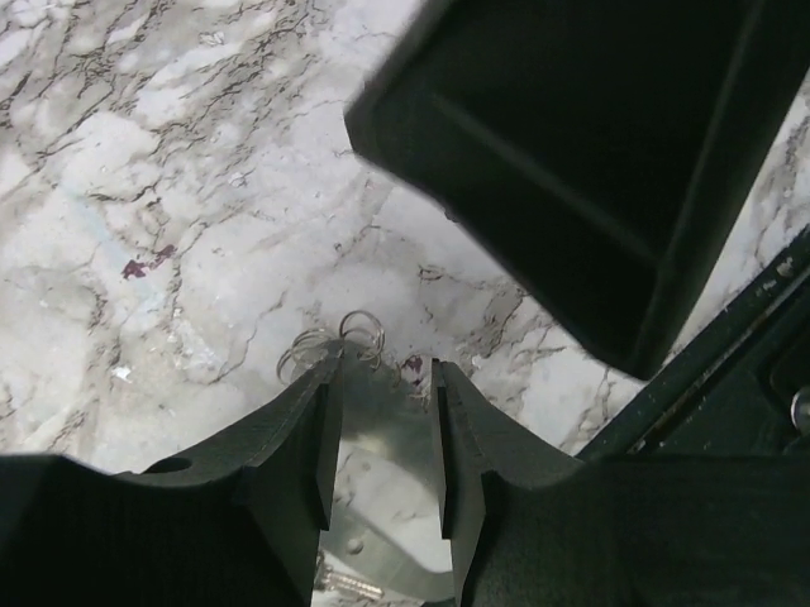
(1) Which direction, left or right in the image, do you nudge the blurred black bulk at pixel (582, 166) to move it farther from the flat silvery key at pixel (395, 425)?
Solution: right
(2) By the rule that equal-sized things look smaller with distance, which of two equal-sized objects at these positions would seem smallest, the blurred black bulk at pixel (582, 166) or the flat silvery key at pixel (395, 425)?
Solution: the flat silvery key
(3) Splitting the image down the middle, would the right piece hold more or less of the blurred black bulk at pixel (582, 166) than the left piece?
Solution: more
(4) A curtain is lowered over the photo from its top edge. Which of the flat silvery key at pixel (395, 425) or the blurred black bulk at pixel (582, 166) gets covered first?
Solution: the blurred black bulk
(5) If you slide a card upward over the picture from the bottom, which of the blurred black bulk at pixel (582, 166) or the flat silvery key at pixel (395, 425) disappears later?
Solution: the blurred black bulk
